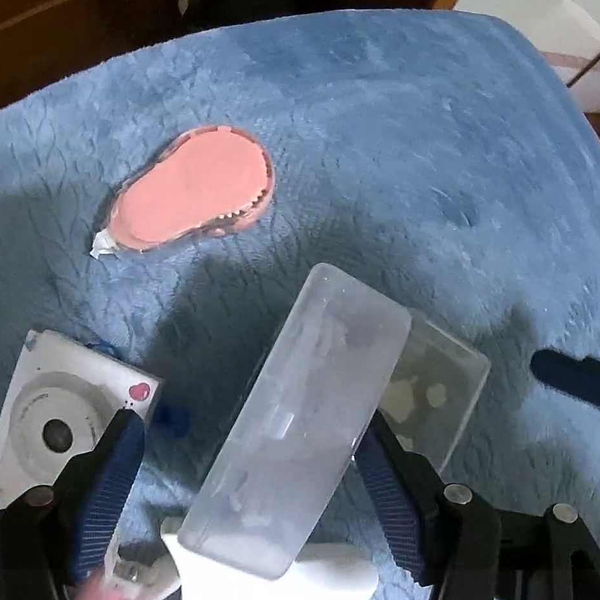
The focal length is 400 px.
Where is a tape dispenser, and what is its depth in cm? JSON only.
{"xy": [192, 195], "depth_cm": 15.0}
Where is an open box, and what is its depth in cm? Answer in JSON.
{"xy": [433, 394], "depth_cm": 15.5}
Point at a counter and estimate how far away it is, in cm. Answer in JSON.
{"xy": [436, 156], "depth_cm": 17.2}
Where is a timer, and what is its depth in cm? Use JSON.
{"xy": [58, 420], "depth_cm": 13.0}
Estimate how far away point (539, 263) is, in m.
0.167
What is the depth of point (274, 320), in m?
0.158
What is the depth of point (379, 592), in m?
0.144
